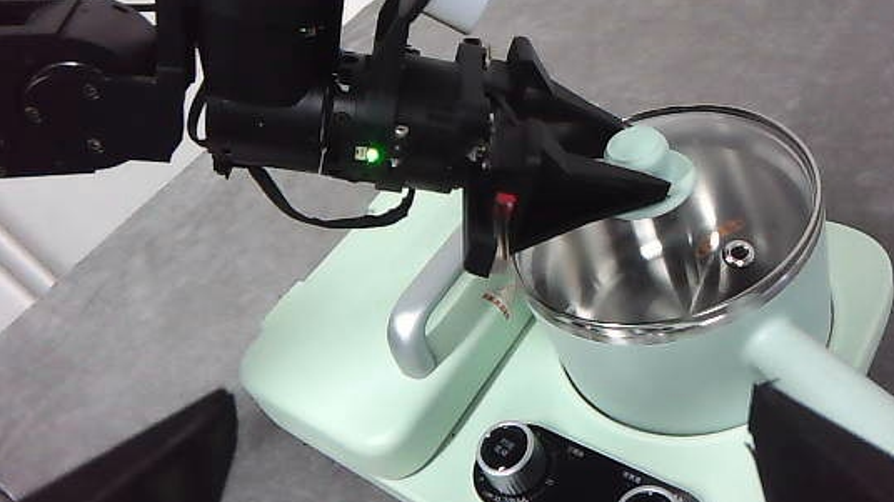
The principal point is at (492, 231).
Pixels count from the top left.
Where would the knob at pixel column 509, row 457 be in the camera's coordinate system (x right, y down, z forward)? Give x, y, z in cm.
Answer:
[0.9, 11.9, 39.3]
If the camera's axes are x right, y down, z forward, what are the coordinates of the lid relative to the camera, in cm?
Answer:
[10.6, 2.1, 35.8]
